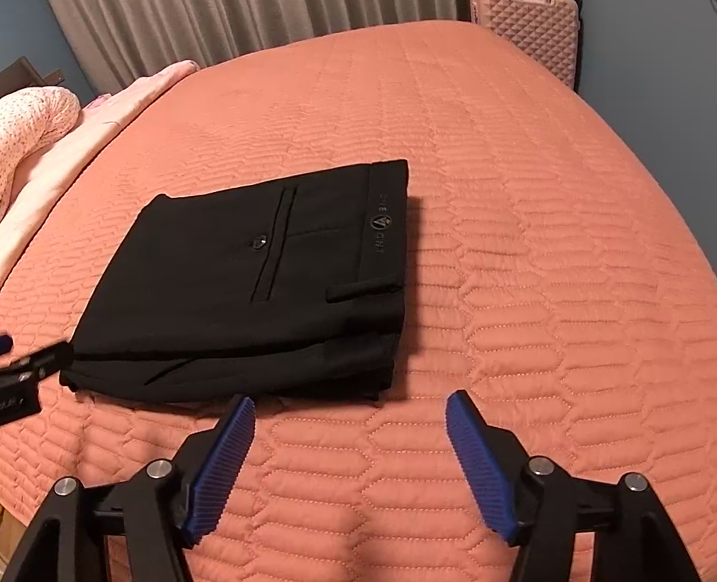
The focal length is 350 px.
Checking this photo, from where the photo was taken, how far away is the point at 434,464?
0.634ft

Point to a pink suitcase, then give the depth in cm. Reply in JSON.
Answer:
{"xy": [529, 29], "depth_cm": 97.2}

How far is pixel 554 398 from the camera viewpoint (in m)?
0.21

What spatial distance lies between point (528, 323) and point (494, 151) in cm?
25.1

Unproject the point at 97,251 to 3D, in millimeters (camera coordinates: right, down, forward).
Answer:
(-380, -62, 413)

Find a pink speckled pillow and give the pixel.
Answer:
[0, 160]

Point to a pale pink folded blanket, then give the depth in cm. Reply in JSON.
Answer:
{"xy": [81, 149], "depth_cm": 72.0}

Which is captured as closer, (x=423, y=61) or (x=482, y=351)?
(x=482, y=351)

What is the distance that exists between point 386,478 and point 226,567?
0.12m

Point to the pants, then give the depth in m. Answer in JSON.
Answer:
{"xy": [258, 286], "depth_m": 0.257}

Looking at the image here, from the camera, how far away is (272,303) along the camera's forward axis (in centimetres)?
24.2

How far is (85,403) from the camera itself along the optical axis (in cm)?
26.0

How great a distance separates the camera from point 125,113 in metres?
0.84

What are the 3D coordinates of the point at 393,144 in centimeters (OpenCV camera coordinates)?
(4.6, -18.9, 42.7)

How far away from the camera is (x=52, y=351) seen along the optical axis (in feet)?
0.43

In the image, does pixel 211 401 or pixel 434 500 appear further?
pixel 211 401

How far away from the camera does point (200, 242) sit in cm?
31.1

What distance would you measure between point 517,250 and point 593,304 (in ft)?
0.28

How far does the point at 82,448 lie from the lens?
0.754 feet

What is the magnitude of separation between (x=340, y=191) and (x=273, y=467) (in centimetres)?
22.8
